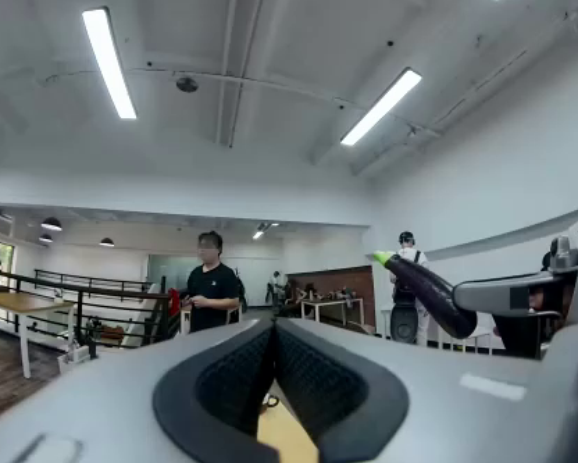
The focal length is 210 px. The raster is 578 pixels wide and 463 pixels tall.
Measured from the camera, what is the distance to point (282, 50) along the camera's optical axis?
1.952 metres

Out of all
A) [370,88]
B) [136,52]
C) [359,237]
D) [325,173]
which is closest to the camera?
[136,52]

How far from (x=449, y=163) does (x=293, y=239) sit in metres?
5.114

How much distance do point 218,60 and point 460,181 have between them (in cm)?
379.2

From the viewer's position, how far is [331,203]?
397.3cm

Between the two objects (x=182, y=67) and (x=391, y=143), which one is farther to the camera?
(x=391, y=143)

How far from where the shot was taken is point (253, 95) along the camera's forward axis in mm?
2460

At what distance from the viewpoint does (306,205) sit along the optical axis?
376.6cm

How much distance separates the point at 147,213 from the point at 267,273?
3.971 metres

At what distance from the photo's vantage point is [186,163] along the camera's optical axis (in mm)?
3152

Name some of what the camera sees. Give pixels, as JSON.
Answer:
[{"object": "eggplant", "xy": [425, 291]}]

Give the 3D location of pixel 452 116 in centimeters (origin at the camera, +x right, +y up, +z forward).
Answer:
(260.9, 176.9, 258.4)

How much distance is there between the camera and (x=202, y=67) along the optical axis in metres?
2.089

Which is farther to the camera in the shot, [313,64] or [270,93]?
[270,93]

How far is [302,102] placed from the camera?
9.011ft

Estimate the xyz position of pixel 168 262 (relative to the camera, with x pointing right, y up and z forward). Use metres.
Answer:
(-3.435, -0.917, 5.466)

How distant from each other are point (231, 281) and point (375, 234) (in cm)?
334.0

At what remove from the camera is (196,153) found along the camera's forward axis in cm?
324.9
